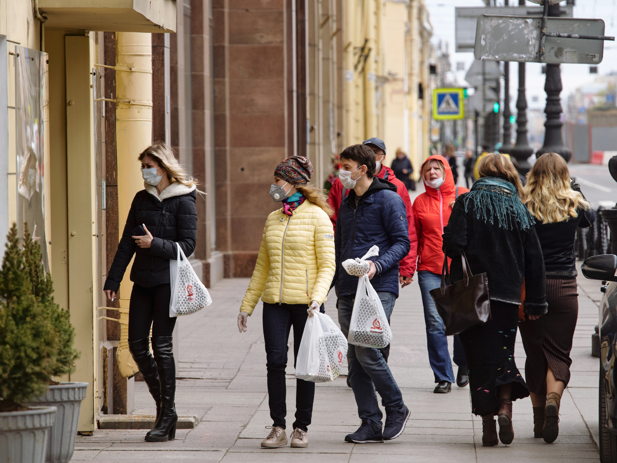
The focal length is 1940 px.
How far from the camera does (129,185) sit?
46.8ft

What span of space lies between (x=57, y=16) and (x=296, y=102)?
940 inches

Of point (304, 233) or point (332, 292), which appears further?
point (332, 292)

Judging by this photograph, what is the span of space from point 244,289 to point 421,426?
14.4 meters

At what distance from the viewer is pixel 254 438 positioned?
12.3m

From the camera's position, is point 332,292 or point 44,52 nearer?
point 44,52

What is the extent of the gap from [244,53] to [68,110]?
59.0 feet

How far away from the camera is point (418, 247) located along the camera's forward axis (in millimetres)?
15771

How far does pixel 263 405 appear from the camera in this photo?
14279 millimetres

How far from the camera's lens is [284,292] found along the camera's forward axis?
457 inches

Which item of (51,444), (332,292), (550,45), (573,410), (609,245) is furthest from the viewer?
(609,245)

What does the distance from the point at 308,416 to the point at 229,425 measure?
1.26m

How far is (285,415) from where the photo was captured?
12.2 meters

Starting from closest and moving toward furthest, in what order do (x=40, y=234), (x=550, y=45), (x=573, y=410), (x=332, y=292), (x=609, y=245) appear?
(x=40, y=234)
(x=573, y=410)
(x=550, y=45)
(x=332, y=292)
(x=609, y=245)

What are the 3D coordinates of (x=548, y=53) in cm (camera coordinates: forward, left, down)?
(1677, -208, -154)

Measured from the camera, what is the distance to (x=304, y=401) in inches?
466

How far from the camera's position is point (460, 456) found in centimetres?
1150

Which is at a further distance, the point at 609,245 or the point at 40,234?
the point at 609,245

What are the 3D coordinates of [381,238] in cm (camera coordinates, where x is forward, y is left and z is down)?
(1239, -47, 4)

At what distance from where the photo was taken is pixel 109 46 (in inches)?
612

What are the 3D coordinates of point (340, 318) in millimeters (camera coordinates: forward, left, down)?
(12616, -207, 569)

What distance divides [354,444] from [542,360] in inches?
53.5

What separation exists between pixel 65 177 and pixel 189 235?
3.13 feet
